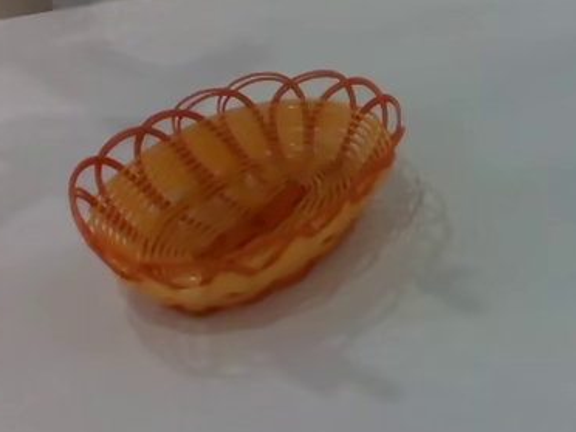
Next, the distance between the basket at pixel 242,197 and the surface at 381,39.
229 mm
What's the difference between how far the surface at 154,78 is and how far the surface at 212,222 is from the camera?
167 mm
How far is the basket at pixel 242,197 from me, looking through this camera?
466 mm
